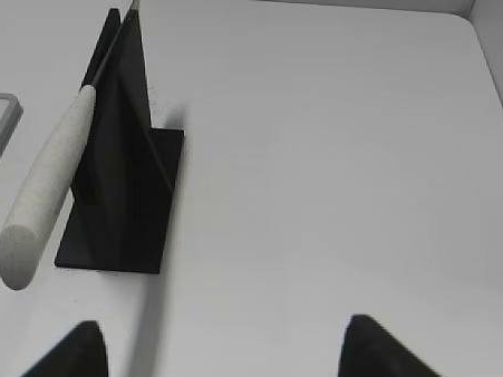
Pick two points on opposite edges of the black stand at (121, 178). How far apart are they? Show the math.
Actual size ≈ 17.2 cm
Edge pixels: (107, 270), (142, 54)
Size in pixels = √((142 - 107)² + (270 - 54)²) = 219 px
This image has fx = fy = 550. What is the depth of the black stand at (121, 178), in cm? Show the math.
Depth = focal length × actual size / size in pixels = 550 × 17.2 / 219 = 43.2 cm
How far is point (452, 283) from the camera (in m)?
0.418
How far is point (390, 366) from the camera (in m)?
0.094
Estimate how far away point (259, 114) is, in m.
0.528
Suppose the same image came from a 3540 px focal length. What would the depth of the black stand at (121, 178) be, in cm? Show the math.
Depth = focal length × actual size / size in pixels = 3540 × 17.2 / 219 = 278.0 cm
